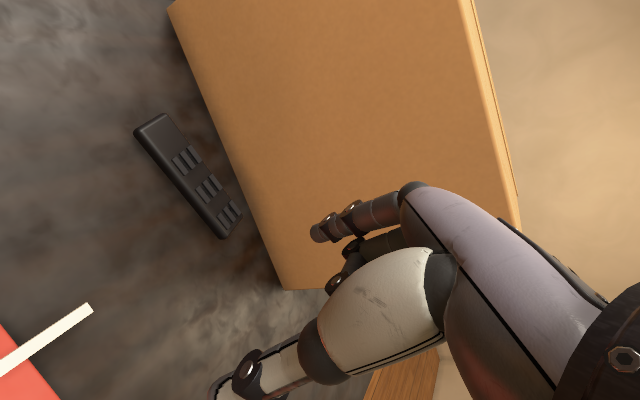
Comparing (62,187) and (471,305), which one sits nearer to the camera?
(471,305)

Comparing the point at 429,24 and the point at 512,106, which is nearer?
the point at 429,24

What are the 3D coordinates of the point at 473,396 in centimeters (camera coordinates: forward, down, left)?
(6.3, 3.8, -3.0)

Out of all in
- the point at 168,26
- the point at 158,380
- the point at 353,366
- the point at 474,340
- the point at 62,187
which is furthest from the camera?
the point at 168,26

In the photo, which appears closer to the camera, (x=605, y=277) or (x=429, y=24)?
(x=429, y=24)

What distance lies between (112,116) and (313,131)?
0.728 ft

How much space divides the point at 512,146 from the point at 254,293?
273.4 centimetres

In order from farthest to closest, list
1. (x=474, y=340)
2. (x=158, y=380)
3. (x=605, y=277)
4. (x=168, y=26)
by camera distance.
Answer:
(x=605, y=277) > (x=168, y=26) > (x=158, y=380) > (x=474, y=340)

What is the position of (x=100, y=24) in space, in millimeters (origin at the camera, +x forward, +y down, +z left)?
(361, -195, 243)

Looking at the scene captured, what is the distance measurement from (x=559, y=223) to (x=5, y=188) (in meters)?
3.232

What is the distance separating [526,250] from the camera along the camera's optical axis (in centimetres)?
7.2

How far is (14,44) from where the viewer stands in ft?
0.958

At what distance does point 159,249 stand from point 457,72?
363 mm

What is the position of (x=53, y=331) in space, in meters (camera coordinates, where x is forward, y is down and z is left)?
(0.262, 0.106, 0.215)

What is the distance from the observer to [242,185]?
48.3 cm

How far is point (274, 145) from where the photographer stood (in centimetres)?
43.2

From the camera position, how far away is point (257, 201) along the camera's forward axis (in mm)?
481

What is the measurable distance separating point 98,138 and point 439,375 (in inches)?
154.25

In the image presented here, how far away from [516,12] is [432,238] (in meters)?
2.919

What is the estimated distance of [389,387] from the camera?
2.484m

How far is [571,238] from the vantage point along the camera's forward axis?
2.629 metres

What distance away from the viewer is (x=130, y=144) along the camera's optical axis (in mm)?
363

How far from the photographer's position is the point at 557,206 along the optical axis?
2.596 meters
